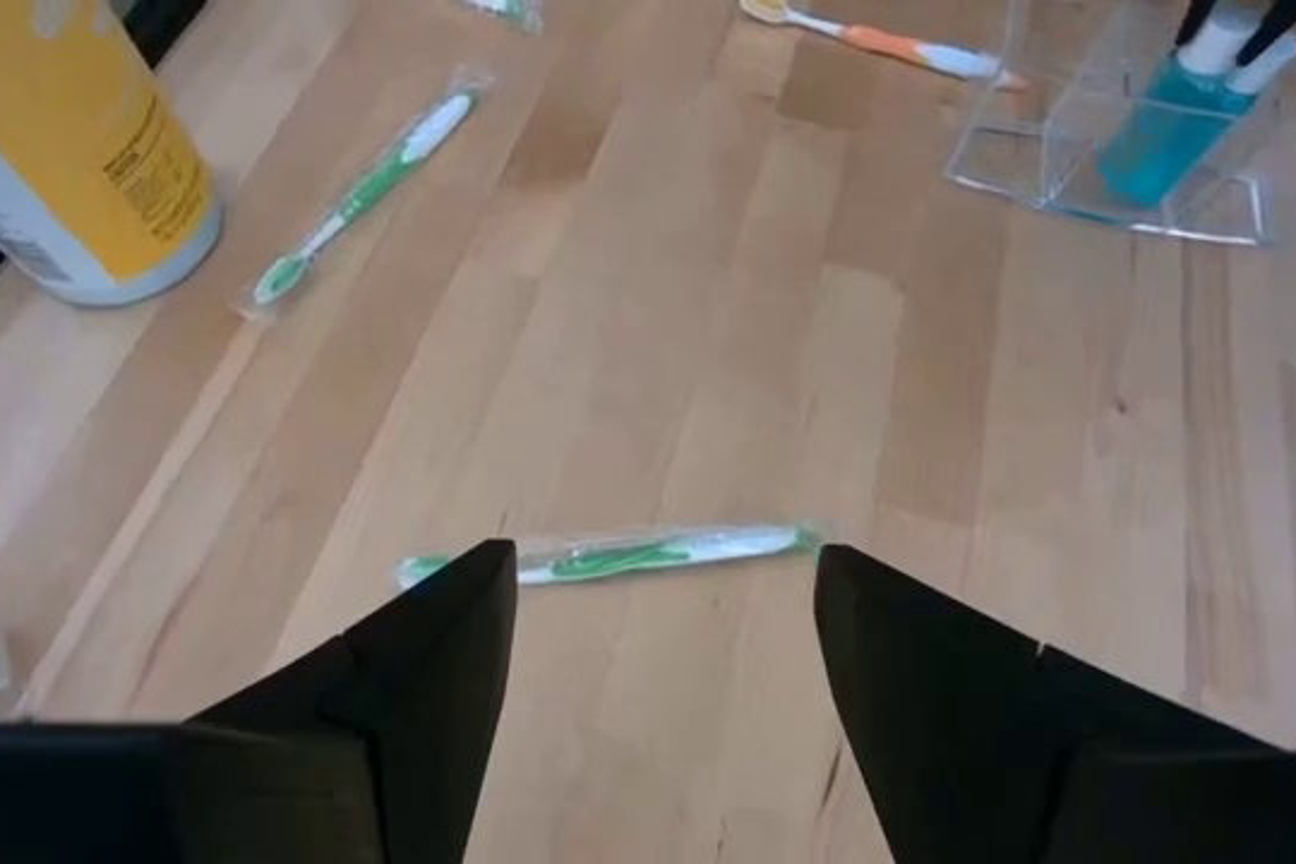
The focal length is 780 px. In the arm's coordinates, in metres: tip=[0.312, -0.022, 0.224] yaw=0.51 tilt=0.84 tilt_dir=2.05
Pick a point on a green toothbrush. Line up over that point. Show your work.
Green toothbrush: at (421, 142)
Where the gripper would land: (602, 754)
Error right in the image ≈ -0.103 m
Error up in the image ≈ 0.329 m
Image right, in the arm's axes = (cos(yaw), sin(yaw)) = (cos(0.51), sin(0.51)) = (0.873, 0.488)
Image up, in the arm's axes = (-sin(yaw), cos(yaw)) = (-0.488, 0.873)
Move = error right × image right + error up × image up = -0.103 × (0.873, 0.488) + 0.329 × (-0.488, 0.873) = (-0.250, 0.237) m
Goal = tip + move = (0.312, -0.022) + (-0.250, 0.237) = (0.062, 0.215) m
Distance to move = √((-0.250)² + 0.237²) = 0.344 m
Lined up before the move (within 0.02 m)? 0.344 ≥ 0.02, so no
